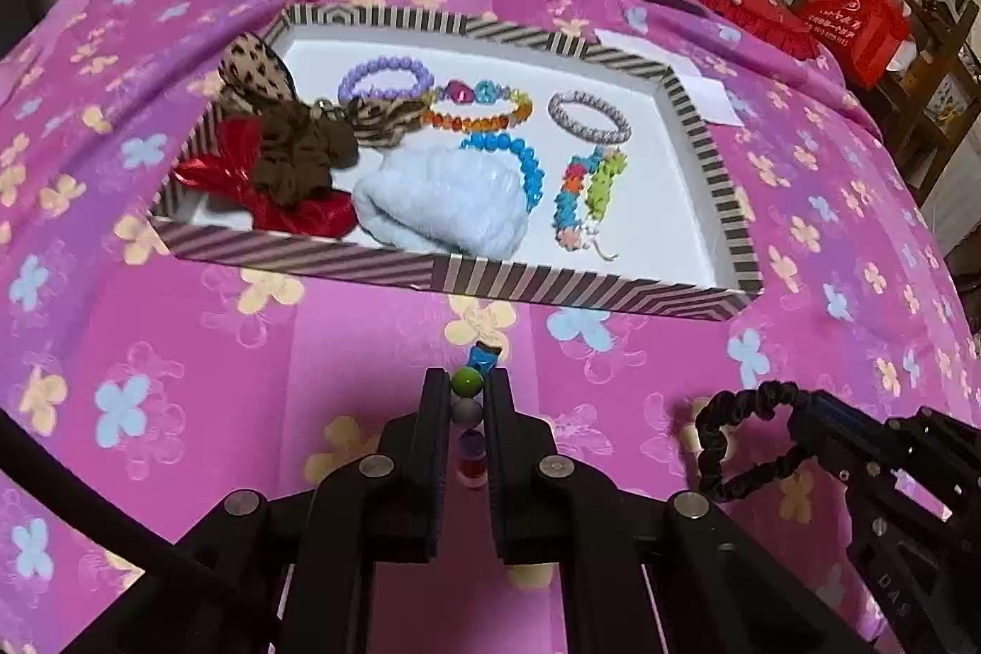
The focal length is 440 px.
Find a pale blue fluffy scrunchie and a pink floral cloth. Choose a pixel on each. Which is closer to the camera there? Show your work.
Pale blue fluffy scrunchie: pixel (441, 206), depth ≈ 19.6 cm
Pink floral cloth: pixel (115, 362), depth ≈ 16.7 cm
Depths: 16.7 < 19.6
Closer: pink floral cloth
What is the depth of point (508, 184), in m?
0.20
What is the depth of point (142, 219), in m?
0.20
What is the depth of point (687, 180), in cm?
29.2
